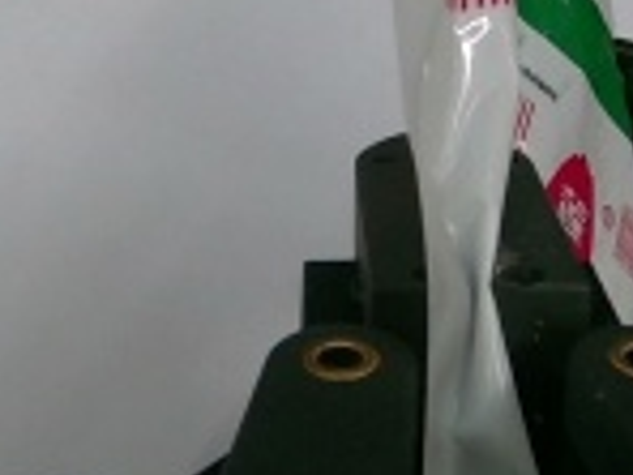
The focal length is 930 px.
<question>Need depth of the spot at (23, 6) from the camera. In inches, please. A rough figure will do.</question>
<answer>14 inches</answer>
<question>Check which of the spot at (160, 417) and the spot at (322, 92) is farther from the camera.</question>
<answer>the spot at (322, 92)</answer>
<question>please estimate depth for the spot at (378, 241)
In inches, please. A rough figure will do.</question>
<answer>4 inches</answer>
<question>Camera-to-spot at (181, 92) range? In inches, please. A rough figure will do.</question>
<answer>14 inches</answer>
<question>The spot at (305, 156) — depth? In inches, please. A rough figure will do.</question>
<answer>13 inches</answer>
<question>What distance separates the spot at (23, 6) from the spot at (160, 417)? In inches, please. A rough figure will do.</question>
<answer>7 inches</answer>
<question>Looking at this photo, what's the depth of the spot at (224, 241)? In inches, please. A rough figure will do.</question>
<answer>13 inches</answer>
